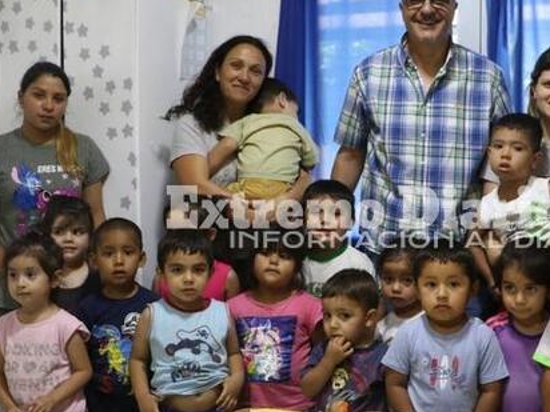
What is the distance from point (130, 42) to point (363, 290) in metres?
1.54

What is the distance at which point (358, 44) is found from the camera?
11.3 feet

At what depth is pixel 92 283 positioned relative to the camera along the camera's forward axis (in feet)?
9.24

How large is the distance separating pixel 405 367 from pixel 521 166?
0.70 metres

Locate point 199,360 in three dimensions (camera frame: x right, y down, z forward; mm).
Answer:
(-229, 475, 2504)

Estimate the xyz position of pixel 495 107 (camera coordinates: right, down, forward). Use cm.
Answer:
(73, -33, 261)

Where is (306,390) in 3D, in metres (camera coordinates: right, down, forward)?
(0.09, 0.55, 2.40)

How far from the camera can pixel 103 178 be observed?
319 centimetres

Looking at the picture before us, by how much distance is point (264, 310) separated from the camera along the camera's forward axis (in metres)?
2.57

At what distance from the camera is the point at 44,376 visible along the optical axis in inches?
102

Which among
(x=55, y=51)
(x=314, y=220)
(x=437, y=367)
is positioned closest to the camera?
(x=437, y=367)

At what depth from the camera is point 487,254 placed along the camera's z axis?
247cm

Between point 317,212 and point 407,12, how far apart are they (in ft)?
2.35

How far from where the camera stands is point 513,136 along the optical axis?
7.81 ft

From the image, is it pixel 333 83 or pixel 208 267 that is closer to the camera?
pixel 208 267

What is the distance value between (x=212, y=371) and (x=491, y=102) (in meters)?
1.25

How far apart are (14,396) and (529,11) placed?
2.36m

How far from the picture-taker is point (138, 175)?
10.9ft

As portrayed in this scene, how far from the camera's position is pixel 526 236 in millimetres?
2369

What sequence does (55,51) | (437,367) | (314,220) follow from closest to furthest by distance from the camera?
(437,367)
(314,220)
(55,51)

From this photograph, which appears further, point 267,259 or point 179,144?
point 179,144

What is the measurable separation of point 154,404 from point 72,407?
0.28 meters

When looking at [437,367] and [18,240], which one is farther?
[18,240]
